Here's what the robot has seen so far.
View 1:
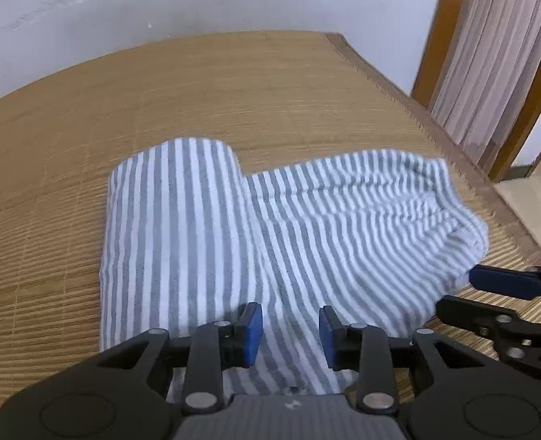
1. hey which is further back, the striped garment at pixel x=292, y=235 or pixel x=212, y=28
pixel x=212, y=28
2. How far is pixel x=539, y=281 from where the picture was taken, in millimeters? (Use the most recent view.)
about 145 millimetres
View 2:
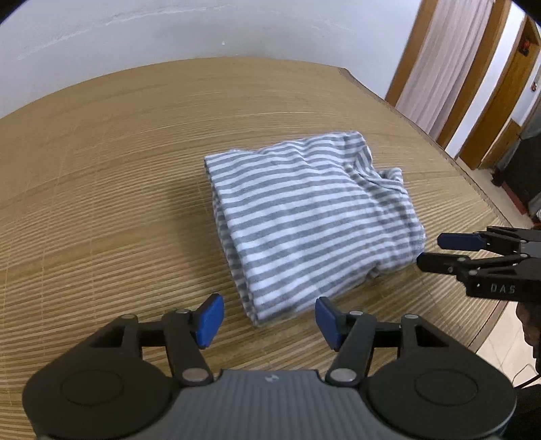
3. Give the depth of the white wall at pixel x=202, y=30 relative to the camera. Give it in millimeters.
about 508 millimetres
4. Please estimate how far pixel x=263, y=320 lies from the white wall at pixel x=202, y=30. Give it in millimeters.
about 739 millimetres
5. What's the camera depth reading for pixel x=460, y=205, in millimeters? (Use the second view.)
about 365 millimetres
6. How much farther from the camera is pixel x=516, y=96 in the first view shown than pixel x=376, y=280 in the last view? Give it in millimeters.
828 millimetres
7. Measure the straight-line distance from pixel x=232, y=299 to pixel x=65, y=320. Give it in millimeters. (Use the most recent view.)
about 165 millimetres
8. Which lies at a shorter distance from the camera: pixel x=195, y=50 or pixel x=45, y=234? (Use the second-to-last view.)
pixel x=45, y=234
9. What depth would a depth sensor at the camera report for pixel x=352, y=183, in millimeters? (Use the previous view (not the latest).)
about 281 millimetres
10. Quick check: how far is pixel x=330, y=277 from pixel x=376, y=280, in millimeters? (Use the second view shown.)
about 81 millimetres
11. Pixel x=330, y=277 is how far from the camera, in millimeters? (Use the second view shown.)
about 189 millimetres
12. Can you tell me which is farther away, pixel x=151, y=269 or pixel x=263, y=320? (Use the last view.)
pixel x=151, y=269
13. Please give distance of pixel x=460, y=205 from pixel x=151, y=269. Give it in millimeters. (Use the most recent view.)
about 488 millimetres
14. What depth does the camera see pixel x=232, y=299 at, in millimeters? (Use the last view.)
about 207 millimetres
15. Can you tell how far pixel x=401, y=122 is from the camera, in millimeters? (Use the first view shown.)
about 393 millimetres
